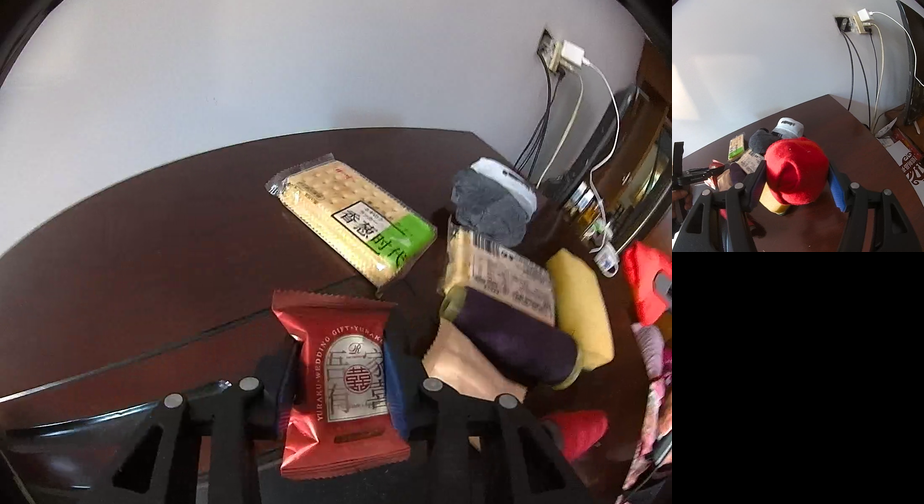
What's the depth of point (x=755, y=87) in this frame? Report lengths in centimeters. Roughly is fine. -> 39cm
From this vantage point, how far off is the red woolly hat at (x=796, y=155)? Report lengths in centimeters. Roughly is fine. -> 9cm
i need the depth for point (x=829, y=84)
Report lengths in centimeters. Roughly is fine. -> 43cm
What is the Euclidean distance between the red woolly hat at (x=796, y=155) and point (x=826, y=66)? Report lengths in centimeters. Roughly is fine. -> 40cm
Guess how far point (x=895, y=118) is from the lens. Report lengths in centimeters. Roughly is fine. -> 47cm
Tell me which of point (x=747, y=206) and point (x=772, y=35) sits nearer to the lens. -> Point (x=747, y=206)
